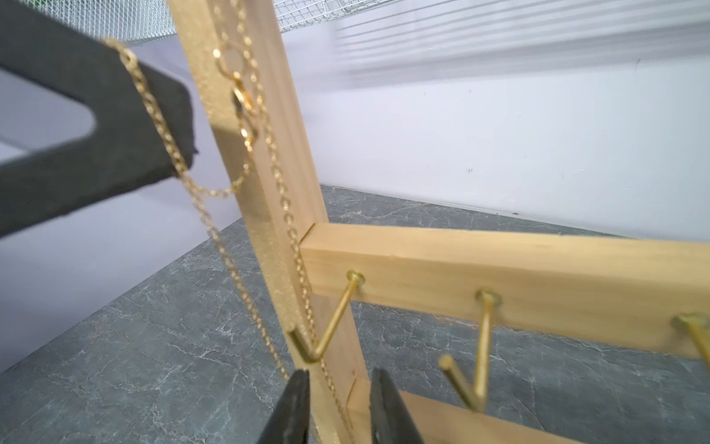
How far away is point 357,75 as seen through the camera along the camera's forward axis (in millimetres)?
486

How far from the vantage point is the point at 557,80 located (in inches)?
13.52

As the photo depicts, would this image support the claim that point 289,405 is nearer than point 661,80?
Yes

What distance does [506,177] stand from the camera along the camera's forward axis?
418 millimetres

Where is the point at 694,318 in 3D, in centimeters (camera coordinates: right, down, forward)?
(7.1, 1.9, 6.9)

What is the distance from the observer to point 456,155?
44.7 cm

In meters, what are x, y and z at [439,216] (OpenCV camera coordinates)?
(0.119, -0.008, 0.441)

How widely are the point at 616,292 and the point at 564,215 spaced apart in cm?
37.9

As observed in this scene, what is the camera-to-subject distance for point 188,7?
0.07m

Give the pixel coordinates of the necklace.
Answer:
(157,117)

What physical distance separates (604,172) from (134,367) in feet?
1.80

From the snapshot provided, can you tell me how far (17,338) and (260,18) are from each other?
21.48 inches

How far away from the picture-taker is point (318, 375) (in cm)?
11.4

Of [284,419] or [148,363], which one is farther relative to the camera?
[148,363]

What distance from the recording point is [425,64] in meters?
0.42

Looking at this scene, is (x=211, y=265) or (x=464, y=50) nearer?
(x=464, y=50)

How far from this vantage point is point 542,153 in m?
0.38

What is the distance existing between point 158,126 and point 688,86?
0.42 m
